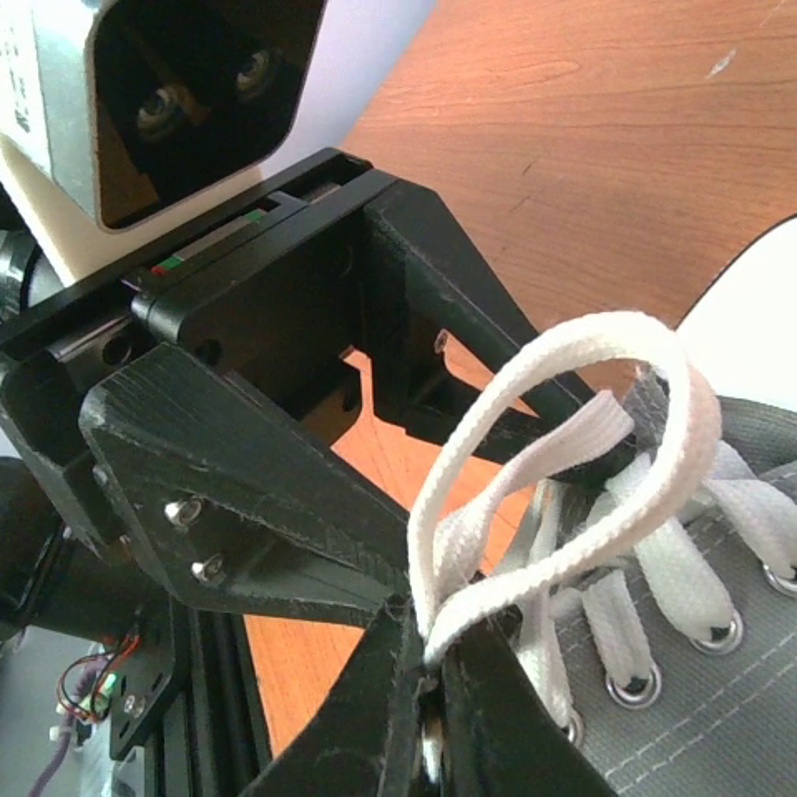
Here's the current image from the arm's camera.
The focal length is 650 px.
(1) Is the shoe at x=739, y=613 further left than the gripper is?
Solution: No
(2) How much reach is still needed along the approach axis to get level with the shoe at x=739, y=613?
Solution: ~10 mm
